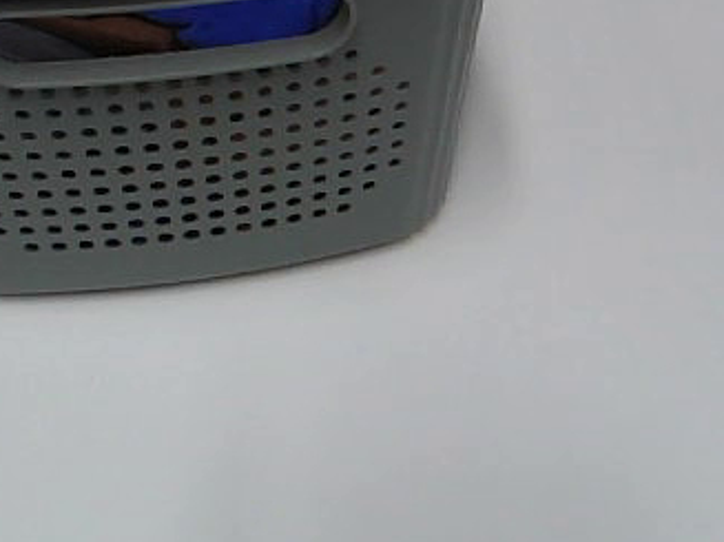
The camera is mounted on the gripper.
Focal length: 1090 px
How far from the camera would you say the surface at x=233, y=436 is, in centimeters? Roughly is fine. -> About 41 centimeters from the camera.
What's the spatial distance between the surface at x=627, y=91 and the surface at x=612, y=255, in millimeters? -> 109 millimeters or so.
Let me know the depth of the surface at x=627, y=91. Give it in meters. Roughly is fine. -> Roughly 0.54 meters.
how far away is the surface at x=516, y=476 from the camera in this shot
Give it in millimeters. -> Approximately 406 millimeters.
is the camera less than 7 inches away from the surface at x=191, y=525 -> No.
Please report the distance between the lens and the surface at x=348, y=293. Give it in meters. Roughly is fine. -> Roughly 0.46 meters.
